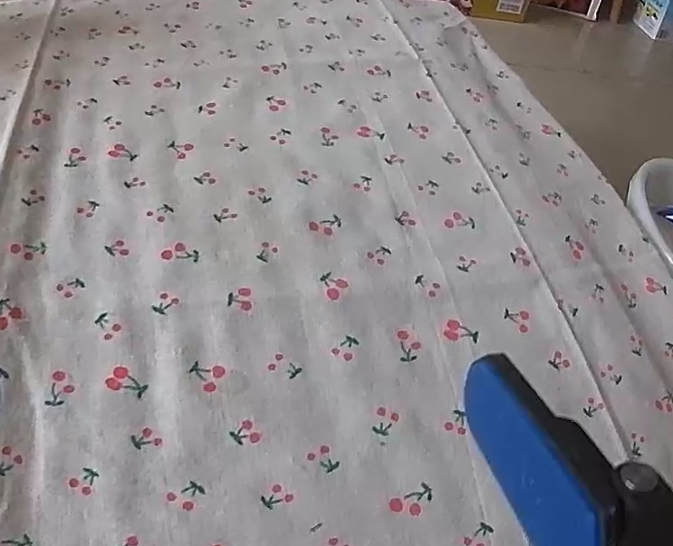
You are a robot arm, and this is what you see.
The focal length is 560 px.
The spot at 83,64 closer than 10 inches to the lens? no
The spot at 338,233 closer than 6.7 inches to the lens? no
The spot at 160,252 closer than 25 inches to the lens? yes
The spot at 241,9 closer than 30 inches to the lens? yes
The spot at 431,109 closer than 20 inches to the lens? yes
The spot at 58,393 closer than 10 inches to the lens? yes
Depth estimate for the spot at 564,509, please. 3.1 inches
